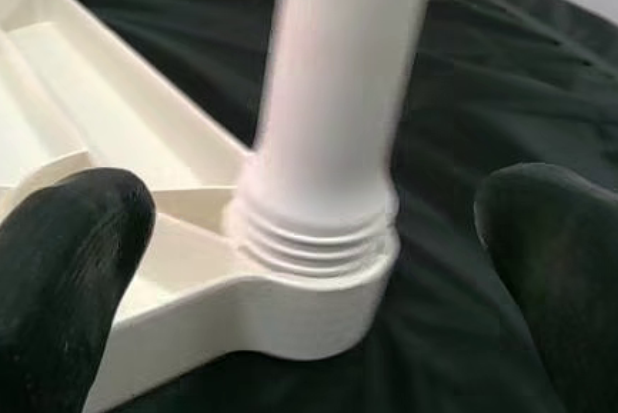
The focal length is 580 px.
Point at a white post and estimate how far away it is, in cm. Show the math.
Pixel: (310, 212)
Opposite edges: (275, 23), (414, 43)
Span in pixels = √((414 − 275)² + (43 − 23)²) = 140 px
Physical span ≈ 3.7 cm
Distance = focal length × physical span / span in pixels = 580 × 3.7 / 140 = 15.3 cm
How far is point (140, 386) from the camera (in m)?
0.168
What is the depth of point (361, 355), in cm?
19.1
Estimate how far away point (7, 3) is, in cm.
39.0
